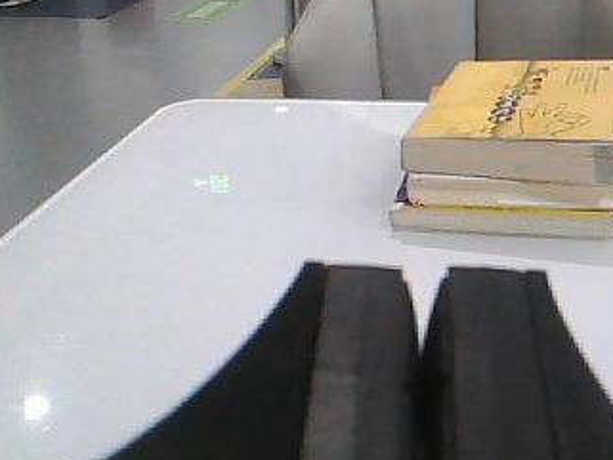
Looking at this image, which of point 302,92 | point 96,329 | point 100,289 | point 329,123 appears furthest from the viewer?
point 302,92

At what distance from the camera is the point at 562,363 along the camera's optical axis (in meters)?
0.095

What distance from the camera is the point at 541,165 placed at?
0.603 metres

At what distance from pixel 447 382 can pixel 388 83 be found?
1.077 metres

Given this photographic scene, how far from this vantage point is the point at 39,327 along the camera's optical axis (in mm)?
556

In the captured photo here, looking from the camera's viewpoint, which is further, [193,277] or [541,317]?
[193,277]

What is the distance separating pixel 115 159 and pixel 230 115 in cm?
13.5

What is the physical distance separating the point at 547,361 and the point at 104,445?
0.385m

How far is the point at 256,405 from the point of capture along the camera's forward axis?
0.090 meters

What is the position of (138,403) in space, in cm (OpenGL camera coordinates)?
(-7.9, -8.2, -48.1)

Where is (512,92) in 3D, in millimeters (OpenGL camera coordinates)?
(158, 105, -703)

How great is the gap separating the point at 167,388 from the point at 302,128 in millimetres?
402

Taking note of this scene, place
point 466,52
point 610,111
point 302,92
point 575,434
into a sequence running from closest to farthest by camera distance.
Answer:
1. point 575,434
2. point 610,111
3. point 302,92
4. point 466,52

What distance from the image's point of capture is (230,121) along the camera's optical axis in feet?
2.904

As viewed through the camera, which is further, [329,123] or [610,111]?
[329,123]

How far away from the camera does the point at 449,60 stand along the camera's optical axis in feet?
3.753

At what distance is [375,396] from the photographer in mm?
92

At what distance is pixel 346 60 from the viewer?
110.1cm

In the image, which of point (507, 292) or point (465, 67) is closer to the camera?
point (507, 292)

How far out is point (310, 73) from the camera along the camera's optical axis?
106.9 centimetres

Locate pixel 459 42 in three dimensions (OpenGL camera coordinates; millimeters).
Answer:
(189, 232, -1141)

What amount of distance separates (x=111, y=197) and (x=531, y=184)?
0.317 m

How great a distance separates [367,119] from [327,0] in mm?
291
